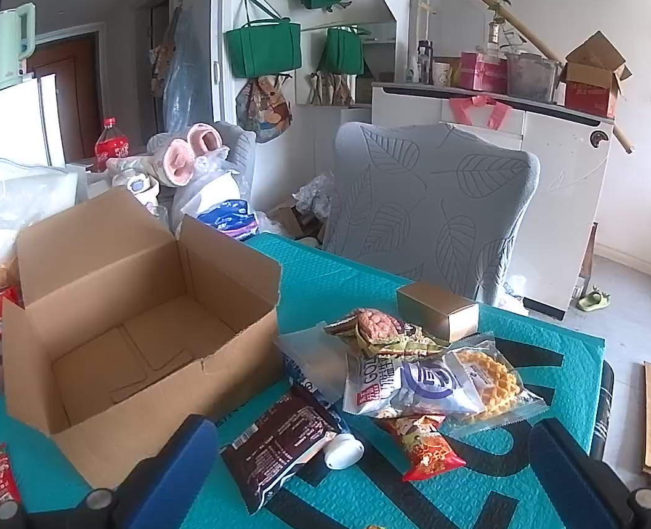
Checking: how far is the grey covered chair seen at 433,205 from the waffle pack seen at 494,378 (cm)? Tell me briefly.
Looks like 43.0 centimeters.
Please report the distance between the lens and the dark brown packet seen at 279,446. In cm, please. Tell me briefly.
Roughly 26.0 centimeters from the viewpoint.
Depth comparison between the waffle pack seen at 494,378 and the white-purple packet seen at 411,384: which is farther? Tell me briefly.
The waffle pack, I'd say.
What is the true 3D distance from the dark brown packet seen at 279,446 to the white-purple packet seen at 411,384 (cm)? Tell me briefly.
Roughly 11.3 centimeters in a straight line.
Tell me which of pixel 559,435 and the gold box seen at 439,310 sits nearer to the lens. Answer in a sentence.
That's pixel 559,435.
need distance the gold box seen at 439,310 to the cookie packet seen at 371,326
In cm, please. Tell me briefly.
Around 10.9 centimeters, point to point.
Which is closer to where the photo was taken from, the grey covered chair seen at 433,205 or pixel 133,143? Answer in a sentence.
The grey covered chair seen at 433,205 is nearer.
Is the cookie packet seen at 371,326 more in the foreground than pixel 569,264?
Yes.
